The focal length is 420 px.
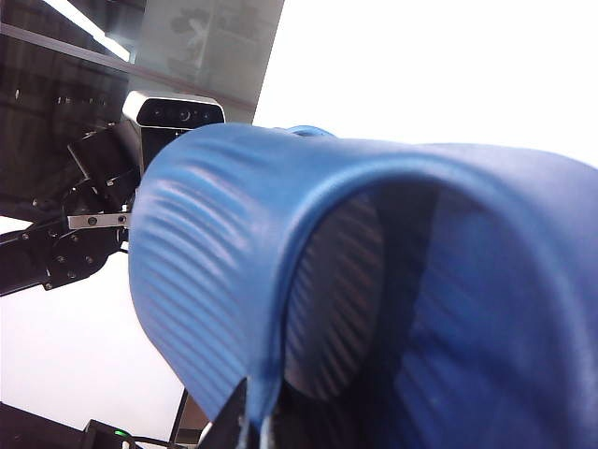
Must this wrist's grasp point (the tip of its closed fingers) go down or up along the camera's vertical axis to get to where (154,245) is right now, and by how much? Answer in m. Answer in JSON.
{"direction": "up", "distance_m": 0.030}

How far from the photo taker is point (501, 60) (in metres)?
0.176

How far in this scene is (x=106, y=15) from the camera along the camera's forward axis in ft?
8.611

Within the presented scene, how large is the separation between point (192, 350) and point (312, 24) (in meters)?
0.432

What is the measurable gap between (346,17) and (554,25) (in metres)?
0.248

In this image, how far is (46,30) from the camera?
2566 mm

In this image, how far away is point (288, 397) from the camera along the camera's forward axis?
0.083 meters

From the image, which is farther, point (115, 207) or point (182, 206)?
point (115, 207)

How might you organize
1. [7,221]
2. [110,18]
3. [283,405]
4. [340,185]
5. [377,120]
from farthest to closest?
[110,18] > [7,221] > [377,120] > [340,185] > [283,405]

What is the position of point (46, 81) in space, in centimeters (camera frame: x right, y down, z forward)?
(-162.5, -88.9, 268.5)

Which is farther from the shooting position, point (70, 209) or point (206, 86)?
point (206, 86)

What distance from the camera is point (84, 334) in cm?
105.9

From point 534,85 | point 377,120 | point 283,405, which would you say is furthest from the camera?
point 377,120

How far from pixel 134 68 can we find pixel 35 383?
2.151 m

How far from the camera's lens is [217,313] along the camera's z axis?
114mm

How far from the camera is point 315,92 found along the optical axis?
0.406m

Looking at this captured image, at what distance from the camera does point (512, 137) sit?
163mm

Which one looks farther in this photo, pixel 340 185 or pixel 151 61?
pixel 151 61

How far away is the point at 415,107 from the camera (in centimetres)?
23.0

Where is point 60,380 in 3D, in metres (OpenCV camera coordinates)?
(-0.596, 0.384, 1.042)

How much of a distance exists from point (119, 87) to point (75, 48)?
0.318m

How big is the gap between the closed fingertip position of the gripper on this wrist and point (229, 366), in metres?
0.018

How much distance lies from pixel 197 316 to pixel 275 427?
0.051m

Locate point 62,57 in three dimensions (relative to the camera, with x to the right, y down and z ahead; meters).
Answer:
(-1.514, -1.034, 2.665)

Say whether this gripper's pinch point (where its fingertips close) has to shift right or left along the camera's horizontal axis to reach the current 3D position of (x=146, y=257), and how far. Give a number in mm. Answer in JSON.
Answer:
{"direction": "left", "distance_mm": 41}

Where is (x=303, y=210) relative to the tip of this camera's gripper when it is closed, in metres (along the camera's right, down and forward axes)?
(0.009, -0.040, 0.004)

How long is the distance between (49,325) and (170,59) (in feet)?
6.903
